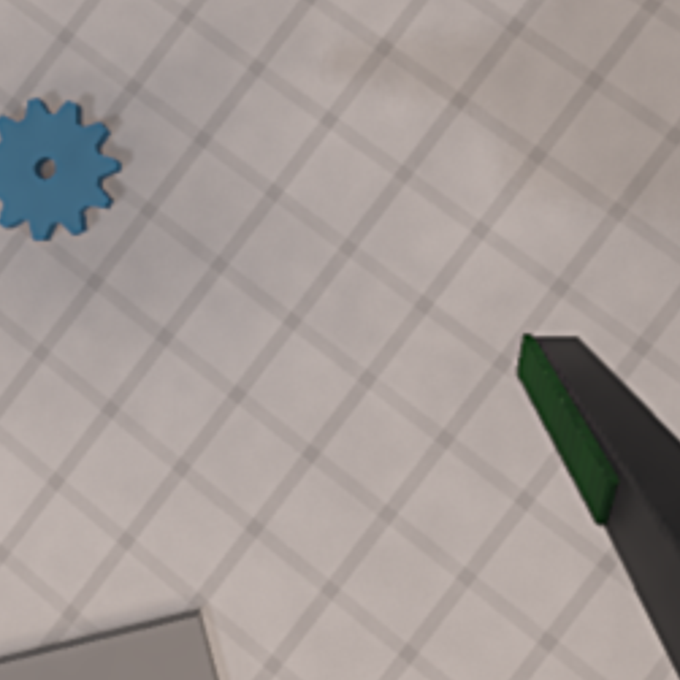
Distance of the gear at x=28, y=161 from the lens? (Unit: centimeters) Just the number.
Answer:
25.5
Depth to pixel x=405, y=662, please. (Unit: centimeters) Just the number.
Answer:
28.7
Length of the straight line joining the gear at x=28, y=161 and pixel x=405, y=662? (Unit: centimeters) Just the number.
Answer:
20.0
